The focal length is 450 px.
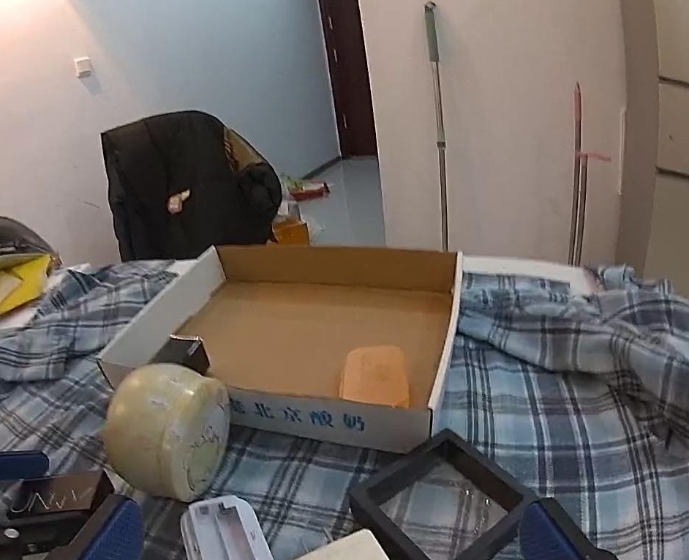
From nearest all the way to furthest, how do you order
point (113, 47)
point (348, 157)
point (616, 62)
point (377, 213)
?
1. point (616, 62)
2. point (113, 47)
3. point (377, 213)
4. point (348, 157)

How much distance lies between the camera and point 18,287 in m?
0.505

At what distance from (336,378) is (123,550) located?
22.9 centimetres

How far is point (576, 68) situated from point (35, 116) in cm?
211.5

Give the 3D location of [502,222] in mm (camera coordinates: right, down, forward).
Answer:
(603, -240, 1662)

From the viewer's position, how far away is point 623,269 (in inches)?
14.99

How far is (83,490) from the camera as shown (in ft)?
0.671

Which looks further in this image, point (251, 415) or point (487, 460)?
point (251, 415)

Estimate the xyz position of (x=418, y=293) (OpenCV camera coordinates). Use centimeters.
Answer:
(6.5, 1.1, 39.0)

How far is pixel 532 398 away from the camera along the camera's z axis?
0.271 metres

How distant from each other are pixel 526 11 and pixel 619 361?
1.522m

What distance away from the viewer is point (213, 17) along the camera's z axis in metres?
2.580

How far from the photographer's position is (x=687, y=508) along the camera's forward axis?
169 millimetres

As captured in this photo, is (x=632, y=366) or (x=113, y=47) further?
(x=113, y=47)

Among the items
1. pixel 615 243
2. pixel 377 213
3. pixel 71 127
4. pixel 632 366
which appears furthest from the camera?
pixel 377 213

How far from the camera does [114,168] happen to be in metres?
1.461

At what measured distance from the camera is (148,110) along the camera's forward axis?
2186 mm

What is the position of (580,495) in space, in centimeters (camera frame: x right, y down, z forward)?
(12.9, 10.9, 19.7)

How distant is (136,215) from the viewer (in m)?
1.526

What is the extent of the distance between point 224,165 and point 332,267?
1.241 meters

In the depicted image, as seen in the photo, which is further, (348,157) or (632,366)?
(348,157)

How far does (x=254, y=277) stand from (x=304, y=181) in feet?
11.292

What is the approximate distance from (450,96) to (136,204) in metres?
1.196
